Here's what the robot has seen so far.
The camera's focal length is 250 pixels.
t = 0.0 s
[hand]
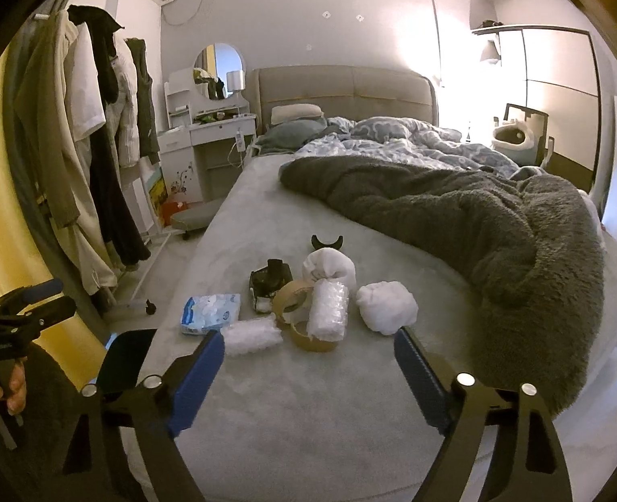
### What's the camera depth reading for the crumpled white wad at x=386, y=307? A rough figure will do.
approx. 24 centimeters

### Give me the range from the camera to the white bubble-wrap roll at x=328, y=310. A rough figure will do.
approx. 23 centimeters

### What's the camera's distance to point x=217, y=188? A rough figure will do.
approx. 191 centimeters

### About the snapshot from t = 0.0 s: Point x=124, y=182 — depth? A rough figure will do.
approx. 106 centimeters

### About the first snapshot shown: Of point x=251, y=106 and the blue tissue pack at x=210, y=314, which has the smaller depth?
the blue tissue pack at x=210, y=314

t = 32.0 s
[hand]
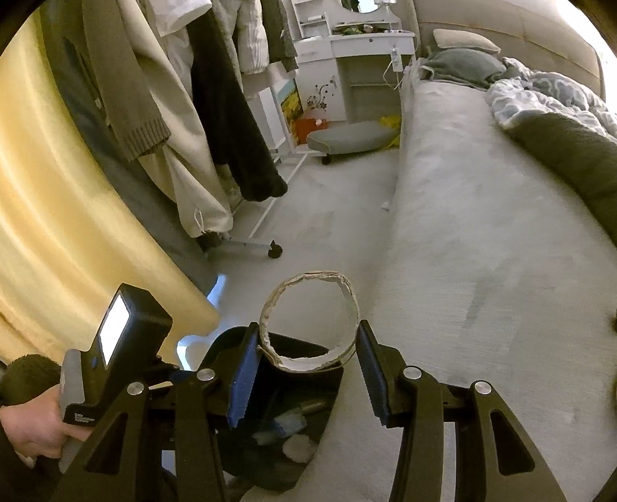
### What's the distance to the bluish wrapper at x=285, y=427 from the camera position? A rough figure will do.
approx. 45 centimeters

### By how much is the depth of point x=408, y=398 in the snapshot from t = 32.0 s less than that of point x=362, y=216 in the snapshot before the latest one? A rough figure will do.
40 centimeters

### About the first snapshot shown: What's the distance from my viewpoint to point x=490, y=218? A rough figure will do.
approx. 23 centimeters

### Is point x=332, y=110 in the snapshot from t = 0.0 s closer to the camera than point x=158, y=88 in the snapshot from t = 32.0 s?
no

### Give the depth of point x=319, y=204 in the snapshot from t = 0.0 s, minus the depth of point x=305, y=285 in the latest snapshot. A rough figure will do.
-17 centimeters

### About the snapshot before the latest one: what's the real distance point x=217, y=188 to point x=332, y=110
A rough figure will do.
approx. 111 centimeters

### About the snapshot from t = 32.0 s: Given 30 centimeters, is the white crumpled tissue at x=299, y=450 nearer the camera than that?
no

